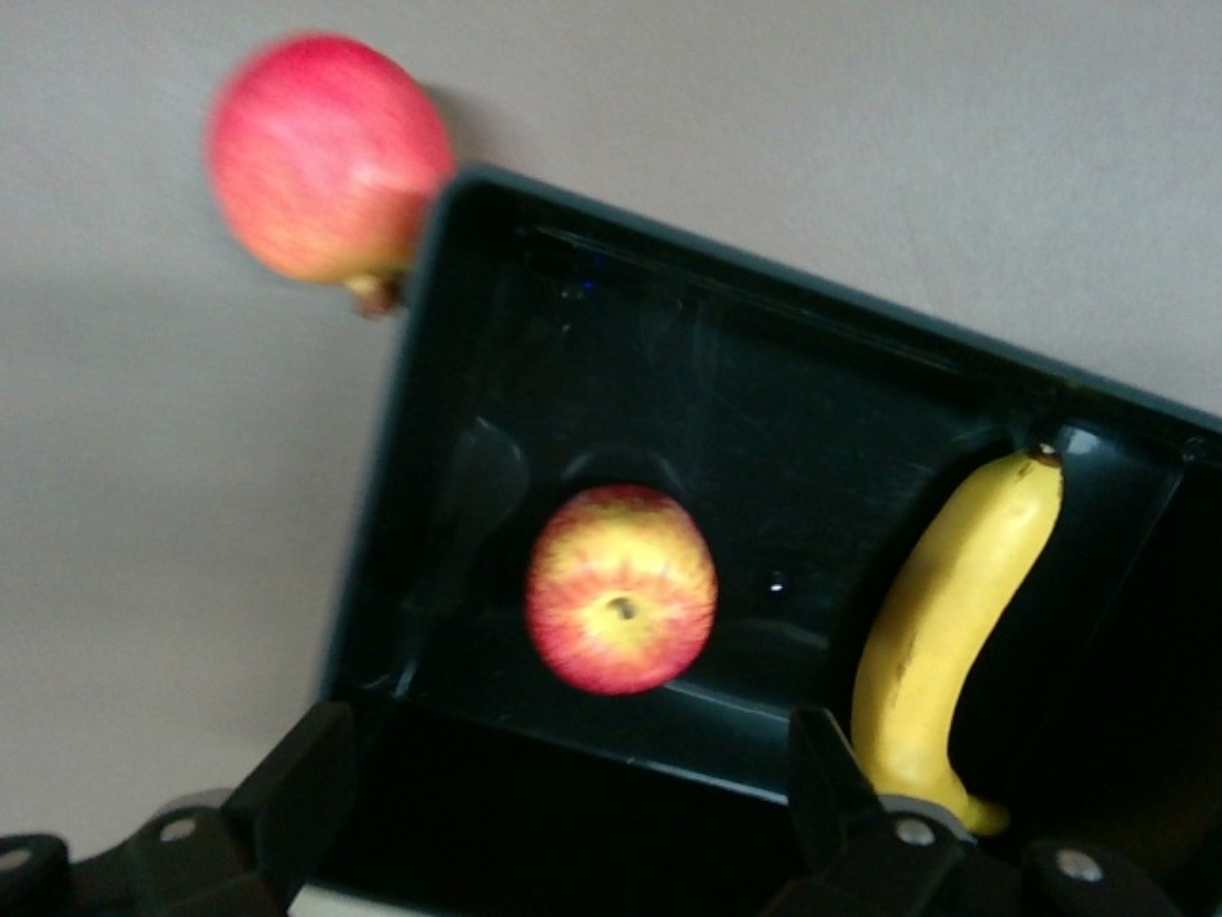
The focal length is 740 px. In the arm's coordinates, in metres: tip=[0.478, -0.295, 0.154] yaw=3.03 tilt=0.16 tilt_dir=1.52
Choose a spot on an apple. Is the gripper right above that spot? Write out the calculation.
Apple: at (621, 577)
Going straight down, the gripper lands at: (584, 582)
Error right in the picture: about 0.013 m
Error up in the picture: about 0.002 m
Picture right, in the arm's axes = (cos(yaw), sin(yaw)) = (cos(3.03), sin(3.03)) = (-0.994, 0.111)
Picture up, in the arm's axes = (-sin(yaw), cos(yaw)) = (-0.111, -0.994)
Move = error right * picture right + error up * picture up = 0.013 * (-0.994, 0.111) + 0.002 * (-0.111, -0.994) = (-0.013, -0.001) m
Target = tip + move = (0.478, -0.295) + (-0.013, -0.001) = (0.465, -0.296) m
Distance to move = sqrt((-0.013)^2 + (-0.001)^2) = 0.013 m
Lined up (within 0.02 m)? 0.013 < 0.02, so yes
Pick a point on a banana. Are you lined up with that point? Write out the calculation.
Banana: at (982, 543)
Going straight down, the gripper lands at: (584, 582)
Error right in the picture: about 0.154 m
Error up in the picture: about 0.000 m
Picture right, in the arm's axes = (cos(yaw), sin(yaw)) = (cos(3.03), sin(3.03)) = (-0.994, 0.111)
Picture up, in the arm's axes = (-sin(yaw), cos(yaw)) = (-0.111, -0.994)
Move = error right * picture right + error up * picture up = 0.154 * (-0.994, 0.111) + 0.000 * (-0.111, -0.994) = (-0.153, 0.017) m
Target = tip + move = (0.478, -0.295) + (-0.153, 0.017) = (0.325, -0.278) m
Distance to move = sqrt((-0.153)^2 + 0.017^2) = 0.154 m
Lined up (within 0.02 m)? 0.154 >= 0.02, so no
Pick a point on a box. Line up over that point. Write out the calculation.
Box: at (587, 342)
Going straight down, the gripper lands at: (584, 582)
Error right in the picture: about 0.001 m
Error up in the picture: about 0.077 m
Picture right, in the arm's axes = (cos(yaw), sin(yaw)) = (cos(3.03), sin(3.03)) = (-0.994, 0.111)
Picture up, in the arm's axes = (-sin(yaw), cos(yaw)) = (-0.111, -0.994)
Move = error right * picture right + error up * picture up = 0.001 * (-0.994, 0.111) + 0.077 * (-0.111, -0.994) = (-0.010, -0.076) m
Target = tip + move = (0.478, -0.295) + (-0.010, -0.076) = (0.468, -0.371) m
Distance to move = sqrt((-0.010)^2 + (-0.076)^2) = 0.077 m
Lined up already (within 0.02 m)? 0.077 >= 0.02, so no
